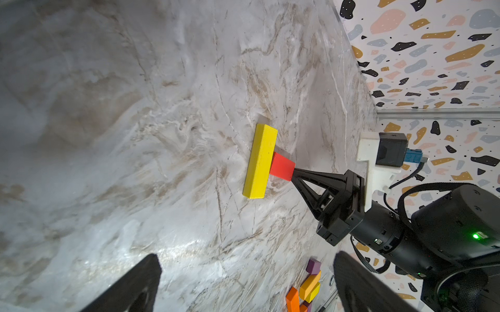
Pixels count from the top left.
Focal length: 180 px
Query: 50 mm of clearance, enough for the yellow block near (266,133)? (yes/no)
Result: Yes.
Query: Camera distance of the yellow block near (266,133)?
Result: 220 mm.
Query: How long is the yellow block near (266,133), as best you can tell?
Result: 88 mm.
